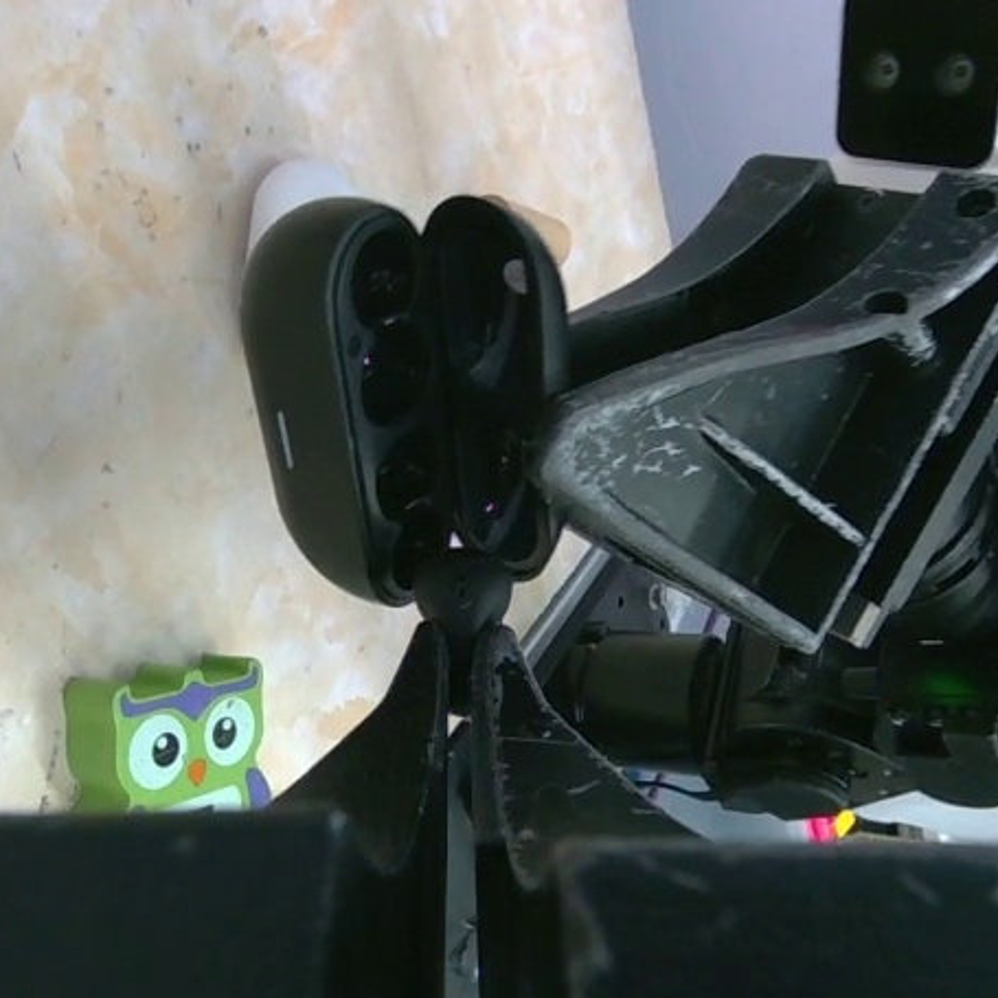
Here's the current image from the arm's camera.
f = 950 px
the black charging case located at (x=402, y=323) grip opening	0.045 metres
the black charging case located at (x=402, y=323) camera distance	0.140 metres
